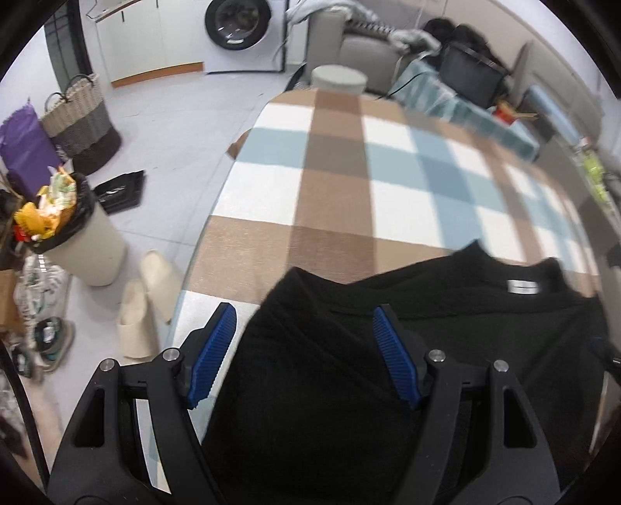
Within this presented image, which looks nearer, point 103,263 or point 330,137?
point 330,137

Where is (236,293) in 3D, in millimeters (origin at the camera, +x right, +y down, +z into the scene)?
(-50, 36, 175)

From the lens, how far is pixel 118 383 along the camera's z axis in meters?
0.051

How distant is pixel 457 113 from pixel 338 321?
3.621 feet

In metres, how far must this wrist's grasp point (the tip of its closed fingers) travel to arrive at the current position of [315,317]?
0.022

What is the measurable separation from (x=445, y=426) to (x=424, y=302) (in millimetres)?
145

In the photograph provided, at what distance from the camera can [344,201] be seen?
0.222m

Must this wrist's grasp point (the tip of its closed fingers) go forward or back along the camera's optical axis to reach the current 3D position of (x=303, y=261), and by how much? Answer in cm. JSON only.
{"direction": "forward", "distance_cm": 5.7}

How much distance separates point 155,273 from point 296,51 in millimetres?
1742

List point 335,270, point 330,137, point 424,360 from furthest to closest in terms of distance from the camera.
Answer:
point 330,137
point 335,270
point 424,360

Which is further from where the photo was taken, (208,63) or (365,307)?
(208,63)

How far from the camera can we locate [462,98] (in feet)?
2.561

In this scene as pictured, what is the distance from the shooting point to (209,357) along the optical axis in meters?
0.076

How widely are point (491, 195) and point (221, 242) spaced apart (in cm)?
35.4

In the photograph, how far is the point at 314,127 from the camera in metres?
0.280

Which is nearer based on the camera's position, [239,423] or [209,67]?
[239,423]

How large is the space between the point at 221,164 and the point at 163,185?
0.923ft

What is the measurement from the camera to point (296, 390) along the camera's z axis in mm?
122

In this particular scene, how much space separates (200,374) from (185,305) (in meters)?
0.117

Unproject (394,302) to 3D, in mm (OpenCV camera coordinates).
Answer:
(67, 41, 164)

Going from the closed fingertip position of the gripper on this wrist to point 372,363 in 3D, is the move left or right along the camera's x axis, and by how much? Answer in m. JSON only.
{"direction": "right", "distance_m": 0.044}

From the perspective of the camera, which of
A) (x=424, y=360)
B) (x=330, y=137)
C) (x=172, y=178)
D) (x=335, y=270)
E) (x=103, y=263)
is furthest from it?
(x=172, y=178)

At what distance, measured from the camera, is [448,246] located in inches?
8.10

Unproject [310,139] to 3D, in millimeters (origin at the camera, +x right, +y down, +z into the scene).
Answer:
(8, -126, 266)

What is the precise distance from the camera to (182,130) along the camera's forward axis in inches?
43.66

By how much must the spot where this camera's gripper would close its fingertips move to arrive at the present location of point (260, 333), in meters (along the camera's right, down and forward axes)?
(-0.026, 0.019, 0.011)

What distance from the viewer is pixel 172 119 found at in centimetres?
117.1
